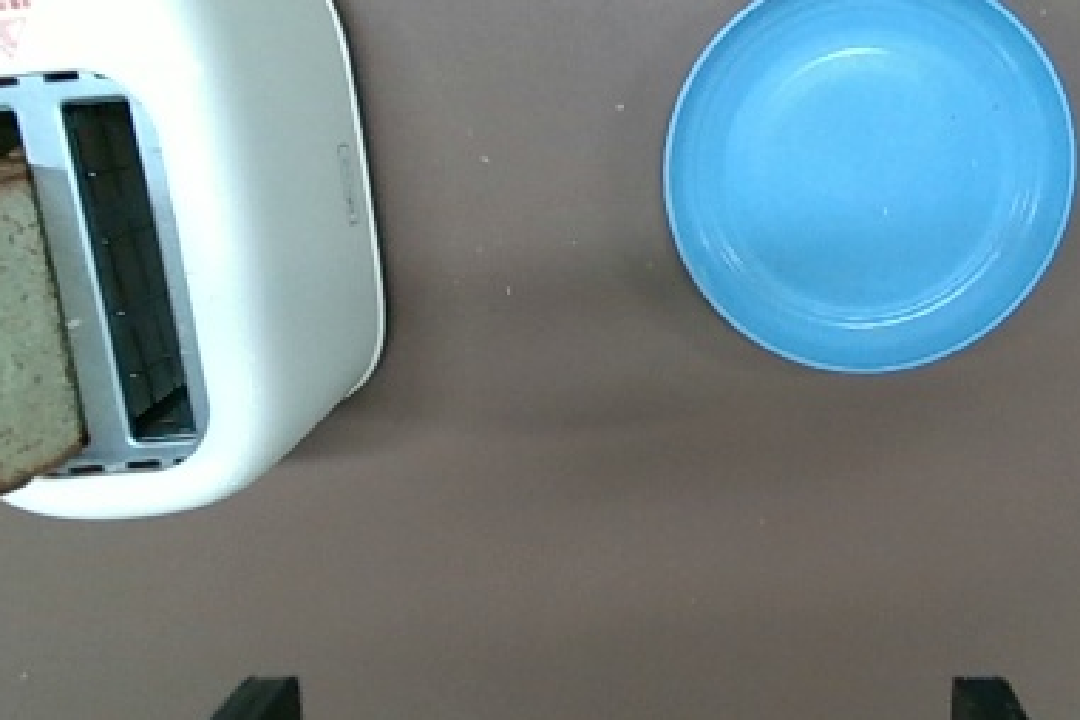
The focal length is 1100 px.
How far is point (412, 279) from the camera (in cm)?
56.6
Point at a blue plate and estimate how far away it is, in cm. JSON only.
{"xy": [871, 143], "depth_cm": 54.3}
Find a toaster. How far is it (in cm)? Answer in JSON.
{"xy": [160, 60], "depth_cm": 38.3}
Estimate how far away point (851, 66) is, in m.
0.533
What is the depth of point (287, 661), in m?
0.619
